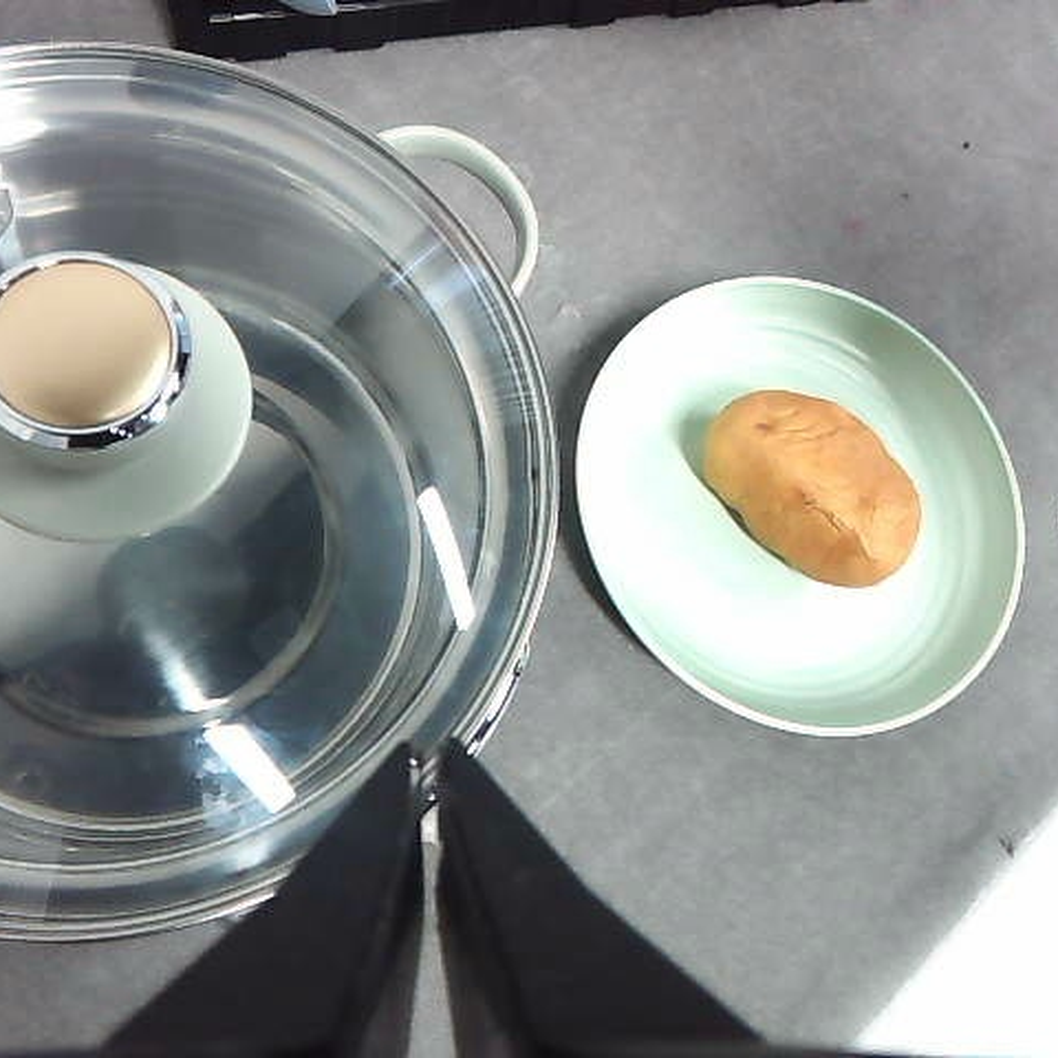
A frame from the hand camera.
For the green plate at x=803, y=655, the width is 20.6 cm.
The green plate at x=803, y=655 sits 43.6 cm from the camera.
